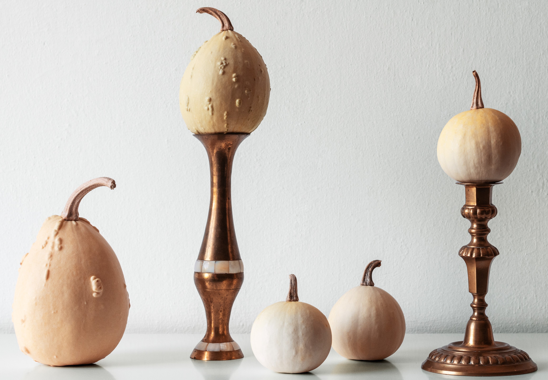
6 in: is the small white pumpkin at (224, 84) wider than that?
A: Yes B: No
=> B
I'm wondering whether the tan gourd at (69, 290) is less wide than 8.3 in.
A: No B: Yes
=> B
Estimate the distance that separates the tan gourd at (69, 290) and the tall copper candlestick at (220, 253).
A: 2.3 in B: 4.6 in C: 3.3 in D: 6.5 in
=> D
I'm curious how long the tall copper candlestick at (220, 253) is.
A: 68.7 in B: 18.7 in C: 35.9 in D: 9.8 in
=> D
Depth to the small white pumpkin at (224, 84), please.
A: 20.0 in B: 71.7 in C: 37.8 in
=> C
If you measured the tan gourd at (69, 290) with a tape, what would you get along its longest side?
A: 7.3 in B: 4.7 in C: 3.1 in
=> A
